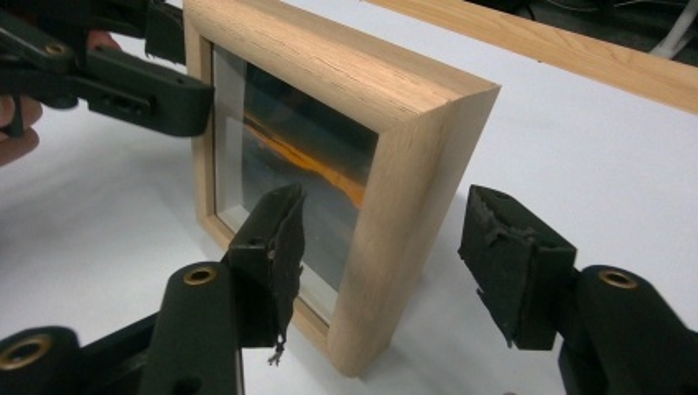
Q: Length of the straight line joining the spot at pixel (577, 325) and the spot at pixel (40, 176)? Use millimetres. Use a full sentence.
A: The real-world distance between the spot at pixel (577, 325) and the spot at pixel (40, 176) is approximately 324 millimeters.
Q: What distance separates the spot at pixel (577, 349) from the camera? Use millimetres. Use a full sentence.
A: In camera coordinates, the spot at pixel (577, 349) has a depth of 65 millimeters.
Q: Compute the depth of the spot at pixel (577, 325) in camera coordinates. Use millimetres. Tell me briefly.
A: The depth of the spot at pixel (577, 325) is 66 millimeters.
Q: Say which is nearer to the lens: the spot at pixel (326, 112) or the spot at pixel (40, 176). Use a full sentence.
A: Comparing the spot at pixel (326, 112) and the spot at pixel (40, 176), the smaller distance from the camera belongs to the spot at pixel (326, 112).
